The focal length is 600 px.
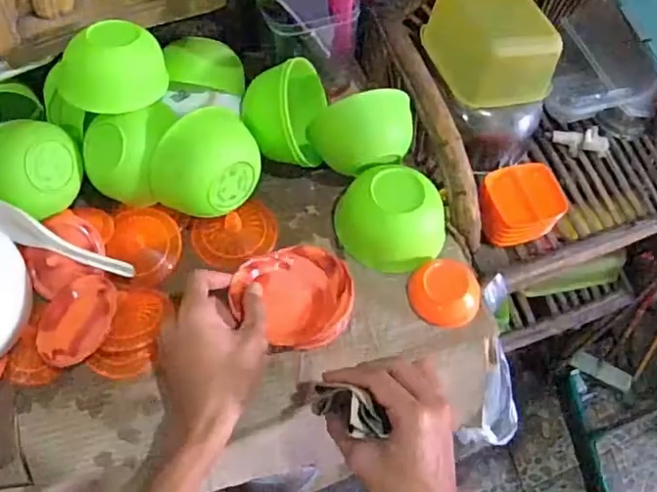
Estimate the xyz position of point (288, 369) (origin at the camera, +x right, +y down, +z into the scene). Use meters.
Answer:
(-0.034, 0.108, 0.521)

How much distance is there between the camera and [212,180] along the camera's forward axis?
0.525m

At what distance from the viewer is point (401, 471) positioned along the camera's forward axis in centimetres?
41.4

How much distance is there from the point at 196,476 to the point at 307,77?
15.65 inches

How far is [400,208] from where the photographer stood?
560 mm

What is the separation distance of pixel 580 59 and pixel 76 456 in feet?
2.494

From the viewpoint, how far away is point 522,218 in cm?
61.9

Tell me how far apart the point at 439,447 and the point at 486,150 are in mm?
409

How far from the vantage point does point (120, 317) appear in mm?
523

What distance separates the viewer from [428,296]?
0.546m

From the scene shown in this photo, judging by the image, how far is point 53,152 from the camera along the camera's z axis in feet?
1.692

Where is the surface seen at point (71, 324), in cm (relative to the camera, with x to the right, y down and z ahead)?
(-23.0, 6.8, 50.4)

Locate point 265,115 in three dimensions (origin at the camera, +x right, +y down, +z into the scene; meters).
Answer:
(-0.059, -0.126, 0.570)

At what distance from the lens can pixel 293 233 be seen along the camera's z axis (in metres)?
0.597

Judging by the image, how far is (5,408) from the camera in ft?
1.563

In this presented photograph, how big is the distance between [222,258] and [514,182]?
33.1 centimetres
